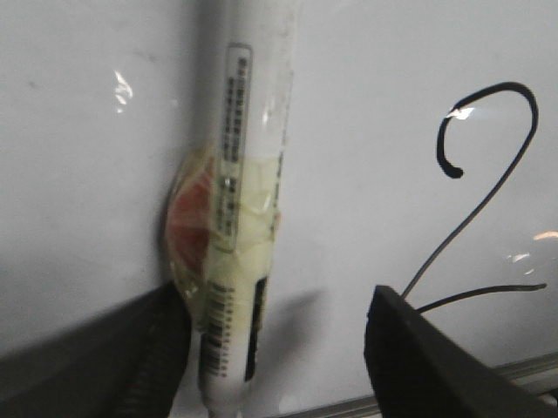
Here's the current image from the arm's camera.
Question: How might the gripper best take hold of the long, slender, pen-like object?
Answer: Grip it across its narrow barrel.

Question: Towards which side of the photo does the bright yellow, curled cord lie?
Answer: The right side, but the cord is black.

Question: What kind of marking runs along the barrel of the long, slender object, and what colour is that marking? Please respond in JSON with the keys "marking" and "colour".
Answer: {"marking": "printed text", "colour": "black"}

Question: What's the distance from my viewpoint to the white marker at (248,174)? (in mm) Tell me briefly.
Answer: Maybe 85 millimeters.

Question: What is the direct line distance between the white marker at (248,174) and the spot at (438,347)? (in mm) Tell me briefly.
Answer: About 50 millimeters.

